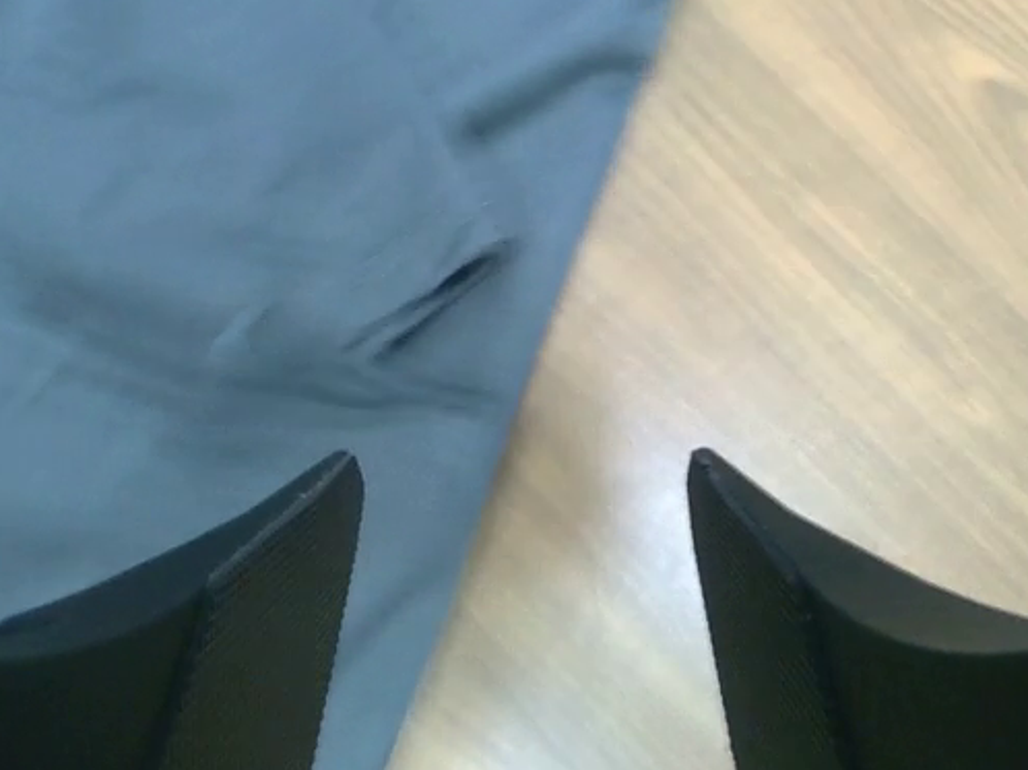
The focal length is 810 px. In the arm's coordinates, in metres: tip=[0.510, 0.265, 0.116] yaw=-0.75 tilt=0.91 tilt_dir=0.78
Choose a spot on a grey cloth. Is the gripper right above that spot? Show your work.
Grey cloth: pixel (246, 162)
Where the gripper would land: (515, 438)
Gap right in the image ~ -0.078 m
Gap up in the image ~ 0.083 m
Image right, in the arm's axes = (cos(yaw), sin(yaw)) = (cos(-0.75), sin(-0.75)) = (0.732, -0.682)
Image up, in the arm's axes = (-sin(yaw), cos(yaw)) = (0.682, 0.732)
Move = gap right * image right + gap up * image up = -0.078 * (0.732, -0.682) + 0.083 * (0.682, 0.732) = (0.000, 0.114) m
New position = tip + move = (0.510, 0.265) + (0.000, 0.114) = (0.510, 0.379) m
Distance to move = sqrt(0.000**2 + 0.114**2) = 0.114 m
Lined up (within 0.02 m)? 0.114 >= 0.02, so no
